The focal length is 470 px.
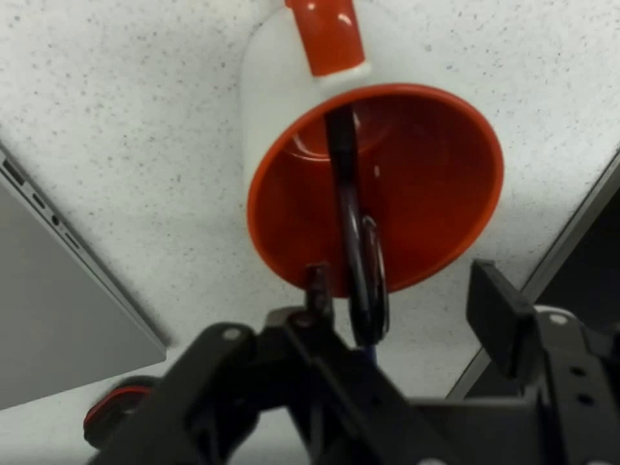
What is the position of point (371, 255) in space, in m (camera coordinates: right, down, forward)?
(0.021, 0.008, 0.165)

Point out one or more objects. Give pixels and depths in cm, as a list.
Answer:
- pen (352, 220): 16.0 cm
- counter (168, 83): 21.7 cm
- mug (423, 187): 18.6 cm

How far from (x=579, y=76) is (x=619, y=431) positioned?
0.213m

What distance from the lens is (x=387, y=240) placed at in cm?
18.9

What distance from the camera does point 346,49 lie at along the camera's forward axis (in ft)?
0.415

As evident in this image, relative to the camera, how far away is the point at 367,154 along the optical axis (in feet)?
0.706

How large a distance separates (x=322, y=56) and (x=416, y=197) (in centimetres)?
7.9

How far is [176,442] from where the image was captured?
84mm

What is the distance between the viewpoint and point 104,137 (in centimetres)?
23.0

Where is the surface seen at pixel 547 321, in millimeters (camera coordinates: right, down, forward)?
(62, 23, 123)

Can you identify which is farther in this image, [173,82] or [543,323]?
[173,82]

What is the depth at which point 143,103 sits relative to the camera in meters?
0.221

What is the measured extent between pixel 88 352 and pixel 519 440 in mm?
285

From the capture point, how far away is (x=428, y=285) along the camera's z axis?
32.9 cm

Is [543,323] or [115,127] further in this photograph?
[115,127]

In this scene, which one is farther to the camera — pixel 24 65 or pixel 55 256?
pixel 55 256

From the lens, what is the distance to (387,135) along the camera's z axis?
0.209 meters

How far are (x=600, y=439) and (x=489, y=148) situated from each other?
8.6 centimetres
